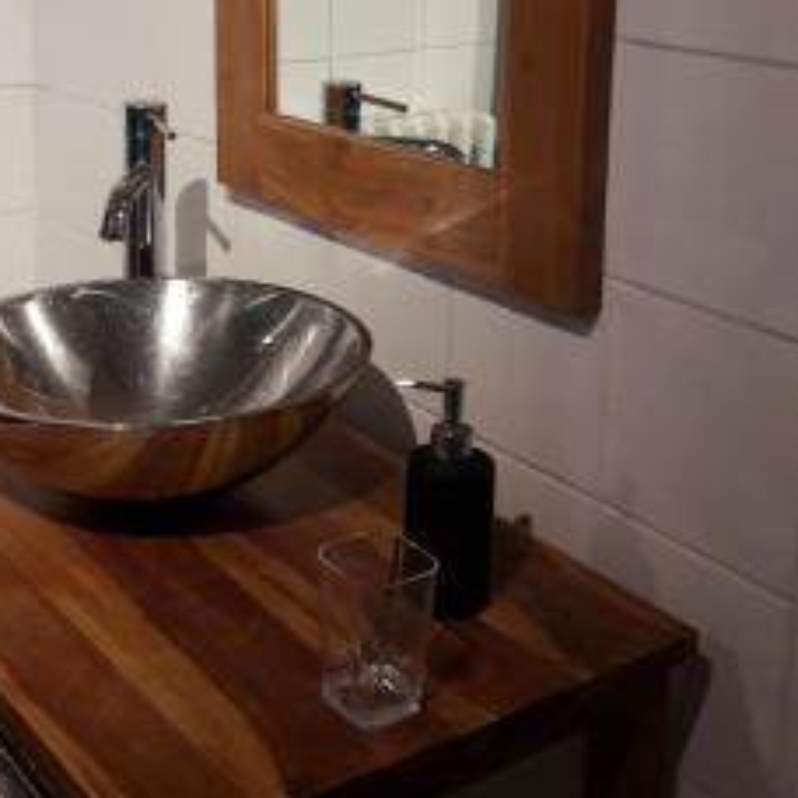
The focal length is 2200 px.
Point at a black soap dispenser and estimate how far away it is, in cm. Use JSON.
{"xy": [453, 505], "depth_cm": 164.6}
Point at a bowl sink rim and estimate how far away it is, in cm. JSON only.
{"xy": [134, 425], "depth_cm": 173.1}
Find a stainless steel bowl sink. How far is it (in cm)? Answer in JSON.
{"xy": [145, 383], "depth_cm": 203.2}
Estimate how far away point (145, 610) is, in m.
1.674
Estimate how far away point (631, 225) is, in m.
1.680
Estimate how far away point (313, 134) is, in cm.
200.2
